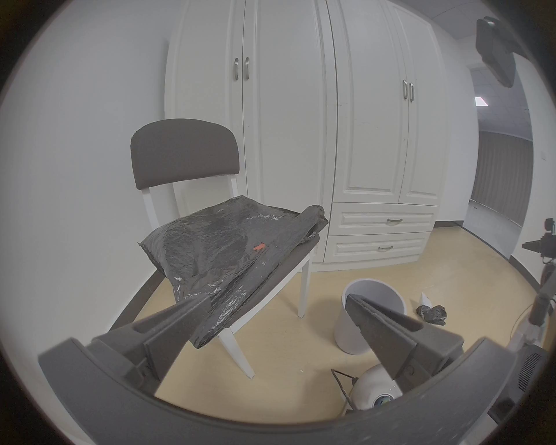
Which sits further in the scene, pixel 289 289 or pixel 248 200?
pixel 289 289

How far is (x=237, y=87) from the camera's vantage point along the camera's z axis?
0.48m

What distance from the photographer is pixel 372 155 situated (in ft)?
1.94

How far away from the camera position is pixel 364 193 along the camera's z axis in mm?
668

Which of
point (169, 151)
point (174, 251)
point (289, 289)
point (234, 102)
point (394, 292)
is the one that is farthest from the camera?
point (289, 289)

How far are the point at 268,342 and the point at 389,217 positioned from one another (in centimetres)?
86.6

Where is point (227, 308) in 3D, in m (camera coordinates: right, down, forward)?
(-0.064, 0.109, 0.170)

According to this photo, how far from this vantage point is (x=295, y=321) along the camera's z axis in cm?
60.0

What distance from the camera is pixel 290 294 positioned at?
0.74m

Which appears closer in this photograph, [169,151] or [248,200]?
[169,151]

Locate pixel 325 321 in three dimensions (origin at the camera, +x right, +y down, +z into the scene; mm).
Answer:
(219, 446, 587)

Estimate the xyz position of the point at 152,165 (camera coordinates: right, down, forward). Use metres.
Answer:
(-0.357, -0.163, 0.334)

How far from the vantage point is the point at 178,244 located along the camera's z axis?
11.35 inches

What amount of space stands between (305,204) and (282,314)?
0.53 m

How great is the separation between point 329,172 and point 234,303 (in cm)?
63.3

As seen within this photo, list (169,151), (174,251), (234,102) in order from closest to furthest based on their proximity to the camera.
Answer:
(174,251) → (169,151) → (234,102)

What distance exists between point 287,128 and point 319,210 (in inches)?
15.87

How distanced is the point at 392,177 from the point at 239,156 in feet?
2.48

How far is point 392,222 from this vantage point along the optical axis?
72.8cm

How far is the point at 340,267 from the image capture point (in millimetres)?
874

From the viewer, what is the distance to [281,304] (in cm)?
68.7

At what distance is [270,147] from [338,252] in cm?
66.2

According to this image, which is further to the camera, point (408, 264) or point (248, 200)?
point (408, 264)
